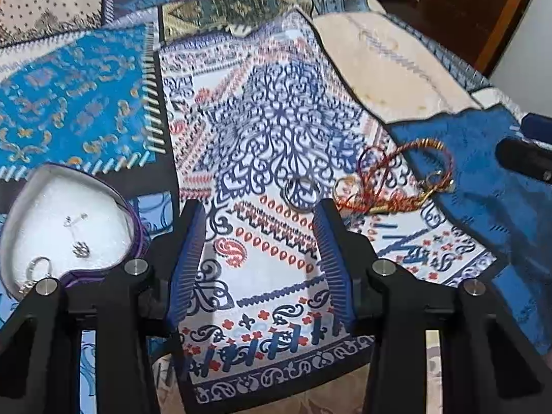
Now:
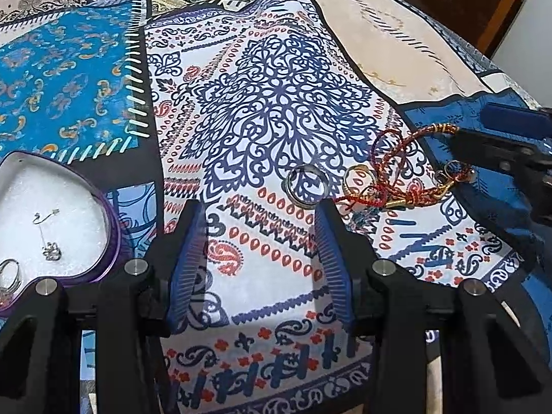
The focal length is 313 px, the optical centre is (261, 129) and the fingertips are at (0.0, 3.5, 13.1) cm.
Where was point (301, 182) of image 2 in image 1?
[297, 191]
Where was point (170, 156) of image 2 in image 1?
[184, 169]
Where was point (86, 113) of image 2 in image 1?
[108, 130]
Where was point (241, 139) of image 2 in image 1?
[246, 155]
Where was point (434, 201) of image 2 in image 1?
[415, 208]
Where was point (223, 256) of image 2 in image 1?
[231, 251]
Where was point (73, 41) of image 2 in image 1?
[92, 63]
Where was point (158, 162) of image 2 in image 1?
[174, 174]
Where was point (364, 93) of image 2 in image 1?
[355, 113]
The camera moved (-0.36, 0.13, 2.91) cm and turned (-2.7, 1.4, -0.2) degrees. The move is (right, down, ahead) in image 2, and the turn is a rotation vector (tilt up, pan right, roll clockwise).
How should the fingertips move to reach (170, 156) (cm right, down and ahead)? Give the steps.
Same point in image 1: (184, 169)
Lens distortion: small
Corrected for the turn = (184, 169) rotated by (2.7, -1.4, 0.2) degrees = (176, 154)
Shift in x = 176 - 170 = 6 px, too small to triangulate
Depth ~ 19.5 cm
Right of the camera ~ -5.9 cm
Down from the camera ~ 1.7 cm
Offset = (right, down, depth) - fingertips = (-5.9, 1.7, 19.5) - (0.0, 3.5, 13.1) = (-5.9, -1.8, 6.4) cm
If I closed now, would that point be between the fingertips? no
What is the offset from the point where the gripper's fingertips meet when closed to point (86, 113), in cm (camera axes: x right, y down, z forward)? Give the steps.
Same point in image 1: (108, 130)
Lens distortion: too large to triangulate
Depth ~ 20.9 cm
Right of the camera ~ -13.2 cm
Down from the camera ~ -1.3 cm
Offset = (right, down, depth) - fingertips = (-13.2, -1.3, 20.9) - (0.0, 3.5, 13.1) = (-13.2, -4.8, 7.8) cm
If I closed now, would that point be between the fingertips? no
